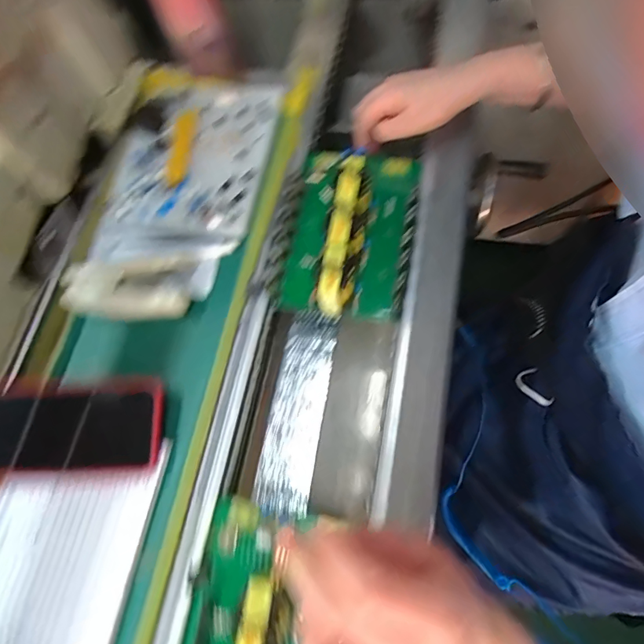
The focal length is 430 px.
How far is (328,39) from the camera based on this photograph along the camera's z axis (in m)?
0.513

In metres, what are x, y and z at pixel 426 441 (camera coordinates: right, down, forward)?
(0.085, 0.097, 0.350)

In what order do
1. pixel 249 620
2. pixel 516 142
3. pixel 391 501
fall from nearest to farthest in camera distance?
pixel 249 620
pixel 391 501
pixel 516 142

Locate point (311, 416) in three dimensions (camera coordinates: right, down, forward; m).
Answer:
(-0.012, 0.106, 0.482)

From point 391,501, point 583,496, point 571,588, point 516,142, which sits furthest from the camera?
point 516,142

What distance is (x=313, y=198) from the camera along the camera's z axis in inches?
17.32

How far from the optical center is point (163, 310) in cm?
39.4

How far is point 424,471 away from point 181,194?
34.9cm

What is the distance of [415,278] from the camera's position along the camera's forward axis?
1.257 feet

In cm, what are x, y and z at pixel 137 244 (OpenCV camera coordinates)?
(-18.7, -7.9, 43.7)

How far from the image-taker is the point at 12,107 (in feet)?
1.410

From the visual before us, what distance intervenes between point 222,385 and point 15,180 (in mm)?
329

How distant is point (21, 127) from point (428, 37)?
50.9 cm

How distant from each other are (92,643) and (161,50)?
74.0 cm

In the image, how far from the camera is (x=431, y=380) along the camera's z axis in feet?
1.188

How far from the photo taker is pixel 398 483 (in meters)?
0.336

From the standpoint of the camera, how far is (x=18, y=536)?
1.096ft

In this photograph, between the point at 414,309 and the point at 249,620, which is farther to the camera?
the point at 414,309

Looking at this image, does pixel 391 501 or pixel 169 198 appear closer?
pixel 391 501

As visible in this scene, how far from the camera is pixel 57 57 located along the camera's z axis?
500 millimetres

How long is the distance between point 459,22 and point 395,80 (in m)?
0.213

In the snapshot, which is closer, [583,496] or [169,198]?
[583,496]
